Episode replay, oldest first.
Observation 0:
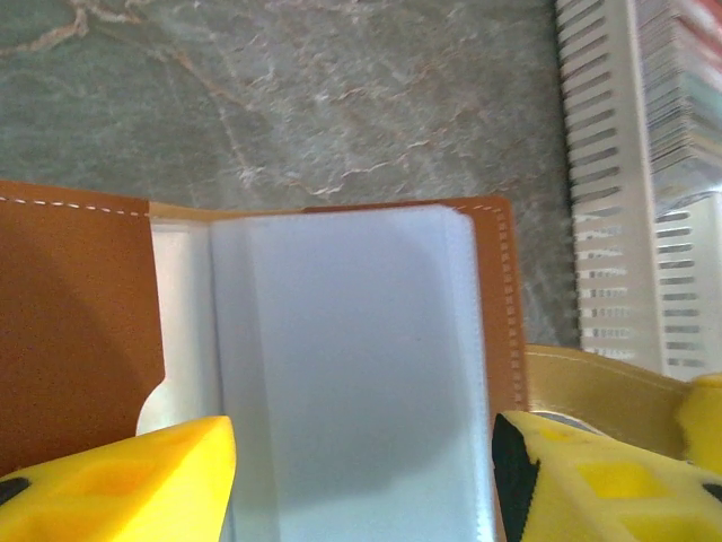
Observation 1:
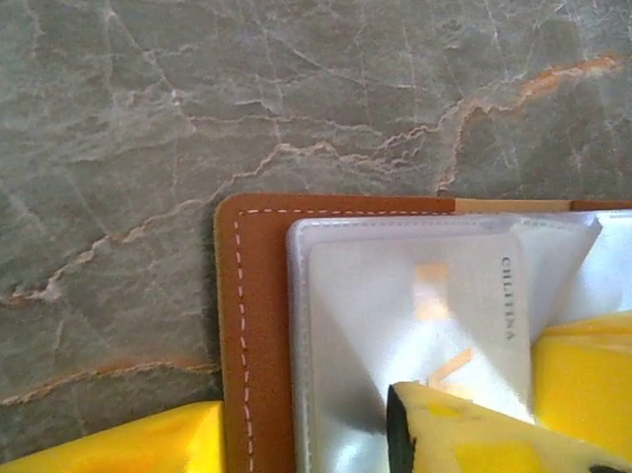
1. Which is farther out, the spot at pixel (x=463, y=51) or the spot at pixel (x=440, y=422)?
spot at pixel (x=463, y=51)
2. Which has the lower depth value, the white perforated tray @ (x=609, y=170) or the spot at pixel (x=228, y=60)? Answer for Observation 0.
spot at pixel (x=228, y=60)
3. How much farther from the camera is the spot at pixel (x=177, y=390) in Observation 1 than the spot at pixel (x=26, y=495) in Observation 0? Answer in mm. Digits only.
27
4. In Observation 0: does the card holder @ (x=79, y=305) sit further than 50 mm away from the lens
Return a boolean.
True
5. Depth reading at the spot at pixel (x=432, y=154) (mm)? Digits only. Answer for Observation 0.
174
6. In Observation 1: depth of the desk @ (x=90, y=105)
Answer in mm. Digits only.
84
